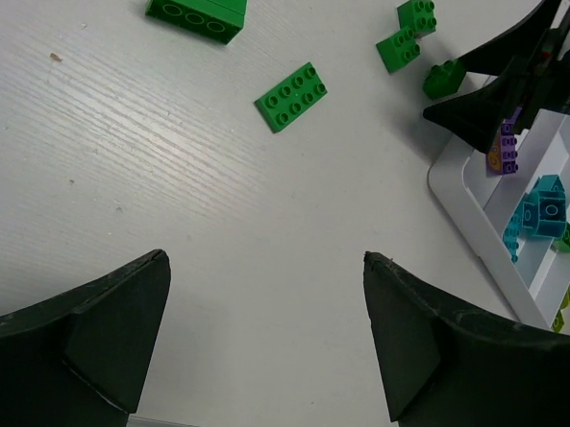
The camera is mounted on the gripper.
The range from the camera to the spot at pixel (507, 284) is 473 millimetres.
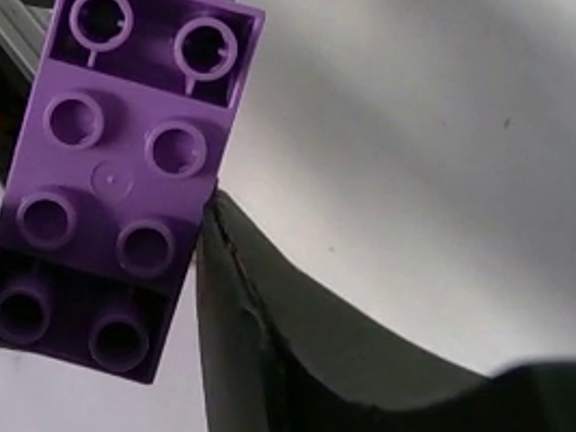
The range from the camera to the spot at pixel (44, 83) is 123 millimetres.
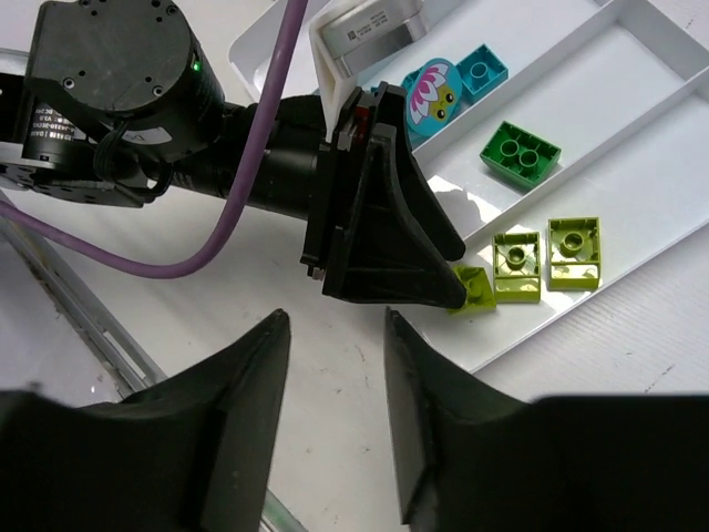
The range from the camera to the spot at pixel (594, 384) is 298 millimetres.
